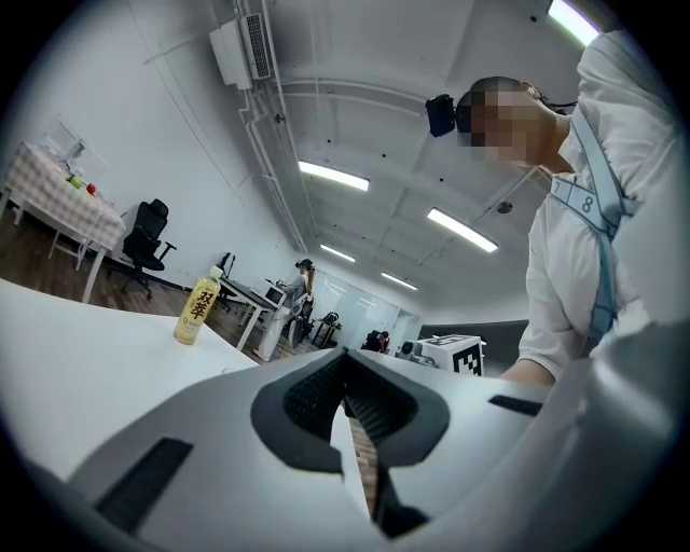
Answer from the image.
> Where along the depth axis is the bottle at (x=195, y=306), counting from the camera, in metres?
0.308m.
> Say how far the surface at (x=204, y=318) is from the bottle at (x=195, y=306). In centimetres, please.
4.3cm.
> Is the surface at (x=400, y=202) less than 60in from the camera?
Nope.
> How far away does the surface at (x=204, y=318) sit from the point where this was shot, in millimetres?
332mm.
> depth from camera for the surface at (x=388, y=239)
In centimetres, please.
457.7cm.
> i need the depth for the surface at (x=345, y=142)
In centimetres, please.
241.5cm.
